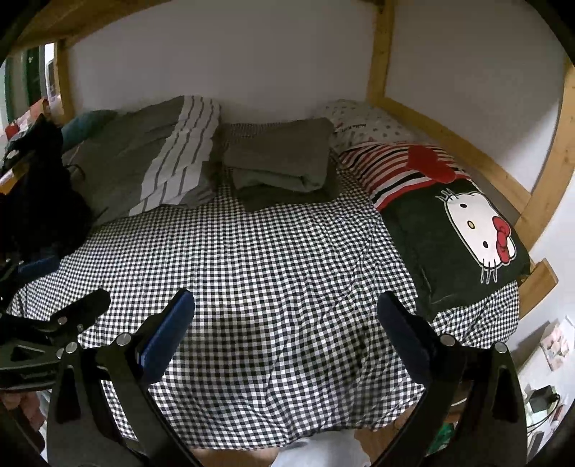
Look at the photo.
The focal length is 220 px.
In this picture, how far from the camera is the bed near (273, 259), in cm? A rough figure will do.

I'd say 45 cm.

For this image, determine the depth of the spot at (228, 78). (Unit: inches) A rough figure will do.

About 37 in.

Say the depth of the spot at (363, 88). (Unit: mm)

I'd say 1071 mm.

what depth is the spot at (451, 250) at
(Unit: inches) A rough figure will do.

Estimated at 14 in.

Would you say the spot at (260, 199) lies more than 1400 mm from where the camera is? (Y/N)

N.

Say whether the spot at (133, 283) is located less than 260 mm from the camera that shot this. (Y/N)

N.

